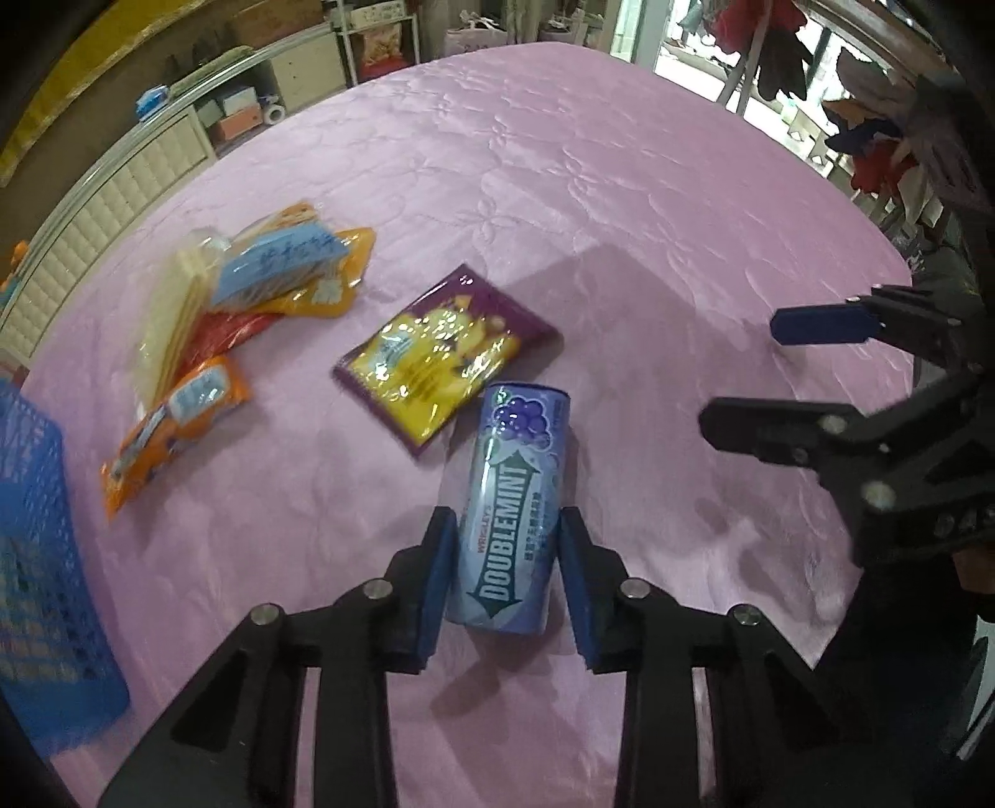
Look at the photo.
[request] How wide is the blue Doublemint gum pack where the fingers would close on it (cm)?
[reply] 2.3 centimeters.
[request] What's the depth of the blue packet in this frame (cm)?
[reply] 12.9 centimeters.
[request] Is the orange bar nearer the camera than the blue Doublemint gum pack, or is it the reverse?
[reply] The blue Doublemint gum pack.
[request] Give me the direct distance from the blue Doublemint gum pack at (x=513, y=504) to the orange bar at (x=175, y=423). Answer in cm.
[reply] 13.9 centimeters.
